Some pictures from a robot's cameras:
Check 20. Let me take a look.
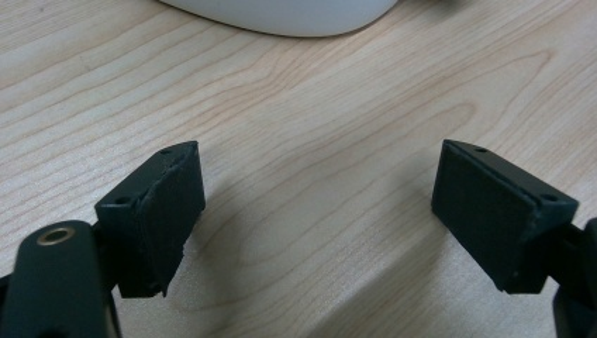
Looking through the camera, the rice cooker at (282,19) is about 126 millimeters away.
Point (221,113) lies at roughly 119 millimeters from the camera.
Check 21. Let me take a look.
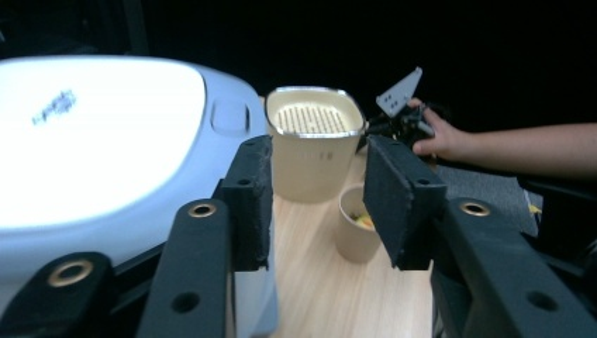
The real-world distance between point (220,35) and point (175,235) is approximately 945 millimeters.
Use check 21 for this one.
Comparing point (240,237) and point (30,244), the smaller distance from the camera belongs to point (240,237).
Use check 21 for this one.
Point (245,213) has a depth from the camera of 80 millimeters.
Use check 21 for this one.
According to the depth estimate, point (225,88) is 213 millimeters from the camera.
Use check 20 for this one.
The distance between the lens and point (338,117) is 119 millimeters.
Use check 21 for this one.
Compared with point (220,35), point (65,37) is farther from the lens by 781 millimeters.
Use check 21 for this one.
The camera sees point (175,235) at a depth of 66 millimeters.
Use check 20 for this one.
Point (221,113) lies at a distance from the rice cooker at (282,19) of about 47 millimeters.
